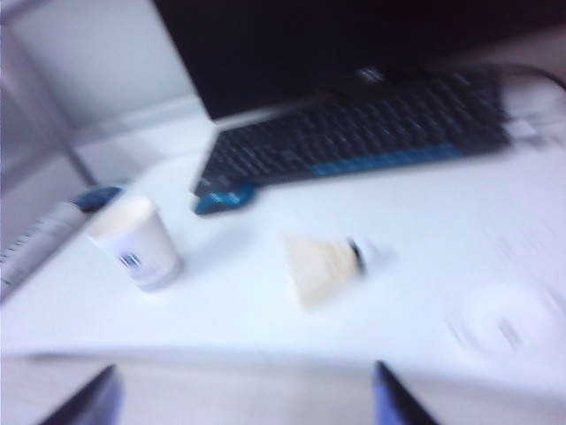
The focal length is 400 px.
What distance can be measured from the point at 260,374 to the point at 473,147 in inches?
12.87

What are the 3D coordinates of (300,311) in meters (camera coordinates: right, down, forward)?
(0.011, 0.090, 0.360)

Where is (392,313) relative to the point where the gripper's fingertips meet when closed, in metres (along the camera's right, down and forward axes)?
(0.092, 0.045, 0.226)

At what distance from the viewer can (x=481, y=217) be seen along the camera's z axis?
1.230 ft

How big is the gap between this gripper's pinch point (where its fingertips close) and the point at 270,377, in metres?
0.301

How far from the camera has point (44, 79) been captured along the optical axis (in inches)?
33.15

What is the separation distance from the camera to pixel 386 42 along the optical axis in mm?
496

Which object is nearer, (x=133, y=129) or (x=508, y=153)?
(x=508, y=153)

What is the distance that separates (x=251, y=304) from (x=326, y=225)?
0.125 metres

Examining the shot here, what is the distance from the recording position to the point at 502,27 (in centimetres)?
45.4

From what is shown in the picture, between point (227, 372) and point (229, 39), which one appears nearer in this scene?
point (227, 372)

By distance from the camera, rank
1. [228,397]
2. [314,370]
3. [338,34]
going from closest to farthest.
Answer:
1. [314,370]
2. [228,397]
3. [338,34]

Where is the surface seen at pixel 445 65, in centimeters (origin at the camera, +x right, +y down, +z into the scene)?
(20.9, -19.3, 53.7)

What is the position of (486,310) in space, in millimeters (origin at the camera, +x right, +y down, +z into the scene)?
(144, 72, 293)

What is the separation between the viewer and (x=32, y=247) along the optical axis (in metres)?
0.697

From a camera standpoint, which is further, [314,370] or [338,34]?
[338,34]

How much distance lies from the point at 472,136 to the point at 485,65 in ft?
0.436

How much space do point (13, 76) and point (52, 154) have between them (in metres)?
0.168

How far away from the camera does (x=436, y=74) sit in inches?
21.23

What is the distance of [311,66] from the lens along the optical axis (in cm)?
54.1

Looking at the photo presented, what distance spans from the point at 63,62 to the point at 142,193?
324 millimetres

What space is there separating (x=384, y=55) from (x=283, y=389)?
40.4cm

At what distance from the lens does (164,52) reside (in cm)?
72.0

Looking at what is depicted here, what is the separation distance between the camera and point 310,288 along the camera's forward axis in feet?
1.242

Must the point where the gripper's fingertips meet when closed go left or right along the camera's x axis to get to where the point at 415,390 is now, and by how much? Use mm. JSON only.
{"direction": "right", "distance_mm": 101}

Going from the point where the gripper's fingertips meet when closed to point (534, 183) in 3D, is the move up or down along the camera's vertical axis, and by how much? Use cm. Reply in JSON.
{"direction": "up", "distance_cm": 6.3}

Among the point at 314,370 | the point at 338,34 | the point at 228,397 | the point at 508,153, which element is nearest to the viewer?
the point at 314,370
